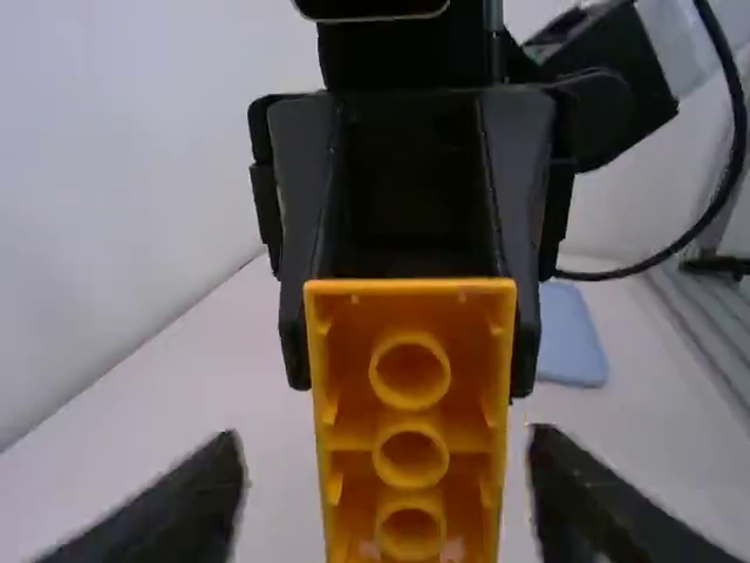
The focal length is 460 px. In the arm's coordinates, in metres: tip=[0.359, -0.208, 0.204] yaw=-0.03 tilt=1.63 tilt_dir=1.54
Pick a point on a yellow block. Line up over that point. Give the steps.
Yellow block: at (410, 354)
Spot straight below the gripper: below the picture
Offset right in the picture ≈ 0.003 m
Offset up in the picture ≈ -0.008 m, after correcting for the viewing angle (in raw pixels, the point is above the landing spot)
Picture right, in the arm's axes = (cos(yaw), sin(yaw)) = (cos(-0.03), sin(-0.03)) = (1.000, -0.030)
Picture up, in the arm's axes = (-sin(yaw), cos(yaw)) = (0.030, 1.000)
Move = offset right × picture right + offset up × picture up = 0.003 × (1.000, -0.030) + (-0.008) × (0.030, 1.000) = (0.003, -0.008) m
Target = tip + move = (0.359, -0.208) + (0.003, -0.008) = (0.362, -0.216) m
Length of the move = √(0.003² + (-0.008)²) = 0.009 m
Lined up already (within 0.02 m)? 0.009 < 0.02, so yes
